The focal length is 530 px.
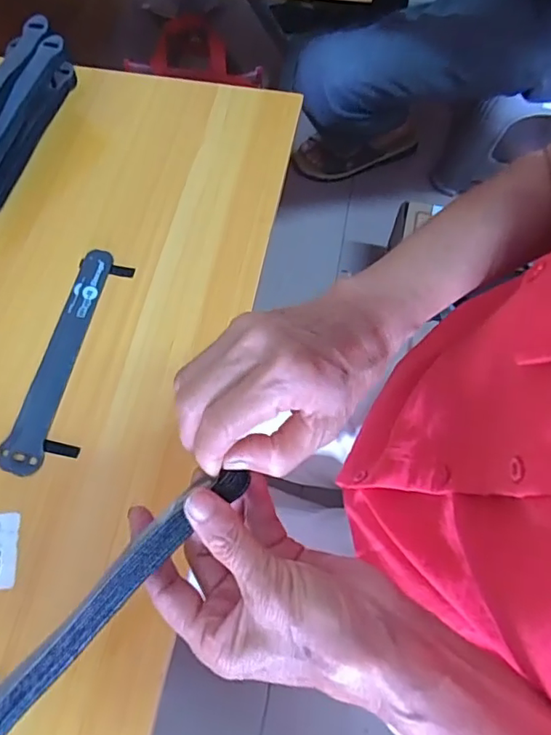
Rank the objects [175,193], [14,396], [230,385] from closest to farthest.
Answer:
[230,385], [14,396], [175,193]

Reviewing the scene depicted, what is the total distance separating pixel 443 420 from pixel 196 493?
19.2 cm

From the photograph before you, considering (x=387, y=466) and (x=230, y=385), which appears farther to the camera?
(x=387, y=466)

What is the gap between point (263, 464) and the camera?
0.847 feet

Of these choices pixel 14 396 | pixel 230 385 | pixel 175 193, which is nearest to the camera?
pixel 230 385

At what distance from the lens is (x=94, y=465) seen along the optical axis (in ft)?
1.364

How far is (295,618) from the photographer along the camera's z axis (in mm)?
245

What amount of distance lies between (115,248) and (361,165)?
2.501 feet

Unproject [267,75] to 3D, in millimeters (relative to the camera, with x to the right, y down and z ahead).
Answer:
(-27, -738, 1205)

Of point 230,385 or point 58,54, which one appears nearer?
point 230,385

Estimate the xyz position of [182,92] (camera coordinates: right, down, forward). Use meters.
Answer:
(-0.106, -0.312, 0.536)

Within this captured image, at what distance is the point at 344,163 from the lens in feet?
3.556

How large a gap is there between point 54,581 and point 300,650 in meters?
0.221

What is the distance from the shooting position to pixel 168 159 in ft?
1.681

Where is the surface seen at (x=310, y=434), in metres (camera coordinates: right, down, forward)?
(0.014, 0.027, 0.260)

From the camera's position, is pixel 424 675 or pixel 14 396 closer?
pixel 424 675

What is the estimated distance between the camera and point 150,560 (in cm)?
26.9

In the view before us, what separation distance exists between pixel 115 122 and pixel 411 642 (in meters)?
0.534

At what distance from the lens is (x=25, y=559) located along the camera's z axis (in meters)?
0.394

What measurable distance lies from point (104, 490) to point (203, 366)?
0.674 ft

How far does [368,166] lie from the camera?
108.5 centimetres

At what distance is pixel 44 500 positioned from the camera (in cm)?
40.6

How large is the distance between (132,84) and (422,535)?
525 millimetres
